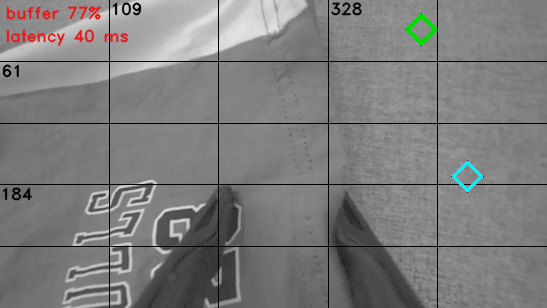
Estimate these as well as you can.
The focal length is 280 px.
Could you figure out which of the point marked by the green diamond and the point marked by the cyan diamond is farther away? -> the point marked by the green diamond
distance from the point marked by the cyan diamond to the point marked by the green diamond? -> 6.3 centimetres
